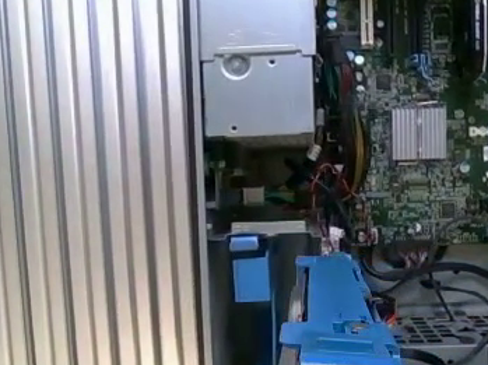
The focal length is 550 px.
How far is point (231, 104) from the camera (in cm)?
31.4
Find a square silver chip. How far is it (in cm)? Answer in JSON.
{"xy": [417, 125], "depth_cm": 44.8}
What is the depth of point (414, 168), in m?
0.457
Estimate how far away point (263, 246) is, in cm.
33.1
